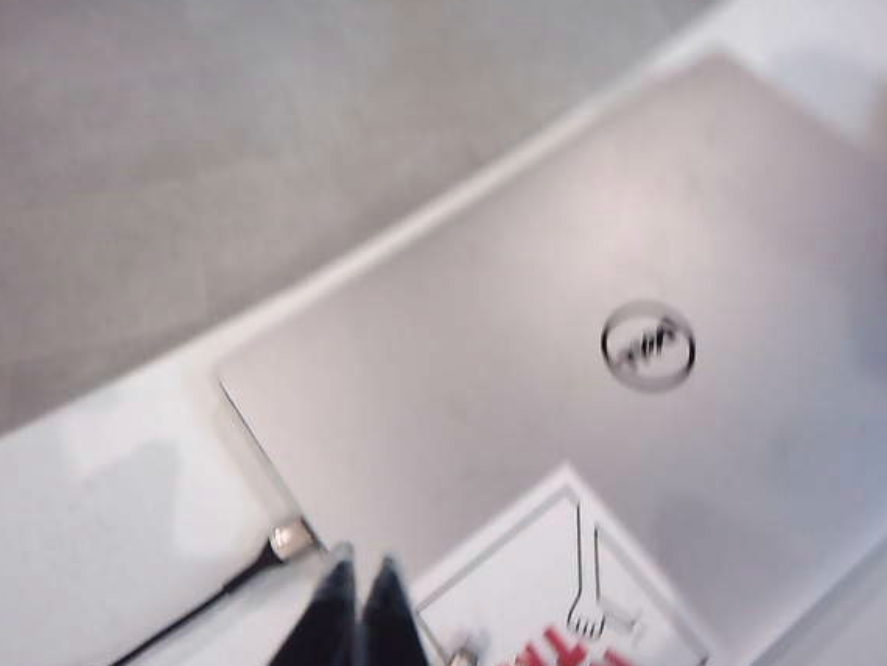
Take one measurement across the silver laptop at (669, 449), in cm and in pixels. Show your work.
Physical size ≈ 22.6 cm
Endpoints: (501, 185), (784, 629)
Size in the image = √((784 − 501)² + (629 − 185)²) = 527 px
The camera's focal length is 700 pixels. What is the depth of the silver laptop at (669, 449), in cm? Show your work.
Distance from the camera = focal length × physical size / size in the image = 700 × 22.6 / 527 = 30.0 cm
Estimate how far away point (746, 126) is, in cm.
36.9
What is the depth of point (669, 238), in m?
0.340
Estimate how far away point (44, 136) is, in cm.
135.5
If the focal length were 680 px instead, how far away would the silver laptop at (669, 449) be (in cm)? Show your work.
Distance from the camera = focal length × physical size / size in the image = 680 × 22.6 / 527 = 29.2 cm
